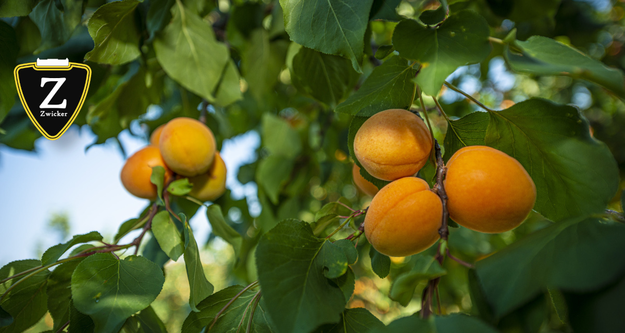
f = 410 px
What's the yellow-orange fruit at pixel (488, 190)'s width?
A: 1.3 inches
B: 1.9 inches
B

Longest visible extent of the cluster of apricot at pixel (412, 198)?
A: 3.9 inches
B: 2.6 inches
A

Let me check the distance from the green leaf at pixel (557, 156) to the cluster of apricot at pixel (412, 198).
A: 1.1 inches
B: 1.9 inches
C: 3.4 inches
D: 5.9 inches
C

